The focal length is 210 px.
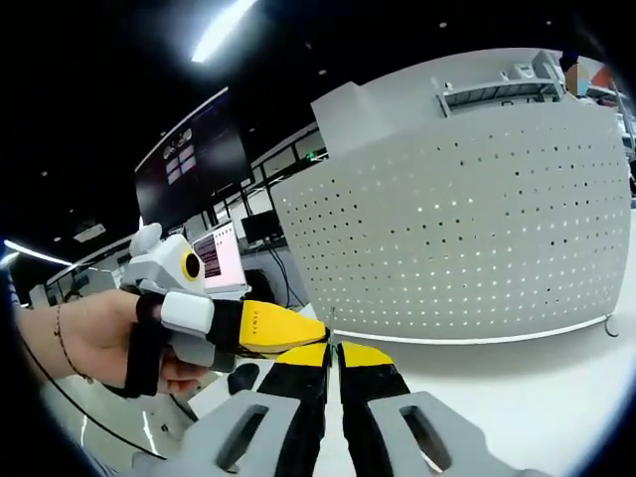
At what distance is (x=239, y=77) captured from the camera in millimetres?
1712

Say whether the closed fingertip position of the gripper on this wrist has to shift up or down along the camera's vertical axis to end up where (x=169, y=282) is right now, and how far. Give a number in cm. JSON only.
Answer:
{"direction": "up", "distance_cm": 2.5}

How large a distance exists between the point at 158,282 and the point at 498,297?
41.3 cm

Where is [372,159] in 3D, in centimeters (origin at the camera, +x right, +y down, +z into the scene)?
(6.2, -12.7, 29.2)

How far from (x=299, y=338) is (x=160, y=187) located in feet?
2.72

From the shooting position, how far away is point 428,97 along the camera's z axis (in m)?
1.97

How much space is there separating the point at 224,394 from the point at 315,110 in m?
3.38

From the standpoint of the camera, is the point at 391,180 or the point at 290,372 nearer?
the point at 290,372

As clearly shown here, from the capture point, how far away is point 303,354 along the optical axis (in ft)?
0.29

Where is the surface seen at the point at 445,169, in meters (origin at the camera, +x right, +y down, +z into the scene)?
(0.154, -0.100, 0.238)

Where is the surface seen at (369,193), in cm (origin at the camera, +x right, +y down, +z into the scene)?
(6.0, -7.9, 31.6)

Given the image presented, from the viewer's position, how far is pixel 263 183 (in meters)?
4.55

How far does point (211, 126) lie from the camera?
1.635ft

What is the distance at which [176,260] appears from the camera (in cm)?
13.9

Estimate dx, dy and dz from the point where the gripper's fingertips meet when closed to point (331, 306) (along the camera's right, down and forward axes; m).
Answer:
(-0.009, 0.084, 0.328)

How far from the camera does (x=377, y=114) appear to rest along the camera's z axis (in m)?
2.39

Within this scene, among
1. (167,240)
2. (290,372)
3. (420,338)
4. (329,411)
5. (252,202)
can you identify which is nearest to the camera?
(290,372)

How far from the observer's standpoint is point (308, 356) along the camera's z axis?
0.09 m

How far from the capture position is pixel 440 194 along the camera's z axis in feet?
0.83

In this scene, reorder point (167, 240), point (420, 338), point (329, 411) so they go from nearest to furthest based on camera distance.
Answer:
point (167, 240), point (329, 411), point (420, 338)

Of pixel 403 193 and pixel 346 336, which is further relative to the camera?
pixel 346 336

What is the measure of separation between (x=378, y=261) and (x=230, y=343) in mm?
290

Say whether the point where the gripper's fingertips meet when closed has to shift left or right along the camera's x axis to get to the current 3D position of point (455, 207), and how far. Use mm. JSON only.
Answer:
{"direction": "right", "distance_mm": 160}

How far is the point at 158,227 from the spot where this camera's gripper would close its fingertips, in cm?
18.7

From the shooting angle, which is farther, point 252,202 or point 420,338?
point 252,202

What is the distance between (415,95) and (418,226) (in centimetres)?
274.6

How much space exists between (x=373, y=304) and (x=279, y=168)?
4349mm
